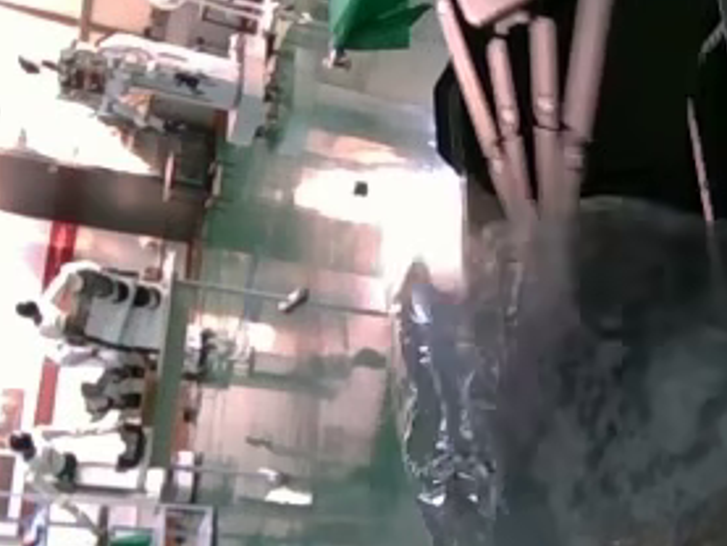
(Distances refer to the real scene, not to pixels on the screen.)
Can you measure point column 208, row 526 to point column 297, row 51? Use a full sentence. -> The direct distance between point column 208, row 526 and point column 297, row 51 works out to 3.08 m.
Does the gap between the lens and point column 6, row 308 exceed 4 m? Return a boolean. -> true
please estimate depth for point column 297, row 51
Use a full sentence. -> The range from the camera to point column 297, row 51 is 6.33 m.
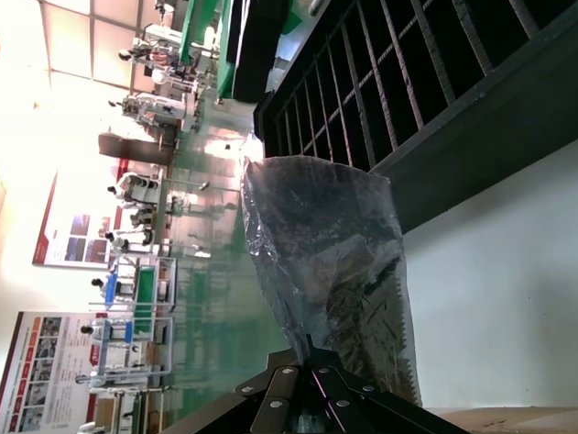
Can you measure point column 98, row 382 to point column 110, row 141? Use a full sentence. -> The direct distance between point column 98, row 382 and point column 110, row 141 works out to 4.52 m.
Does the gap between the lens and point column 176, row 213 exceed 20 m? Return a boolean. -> false
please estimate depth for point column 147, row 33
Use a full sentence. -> The range from the camera to point column 147, row 33 is 5.24 m.
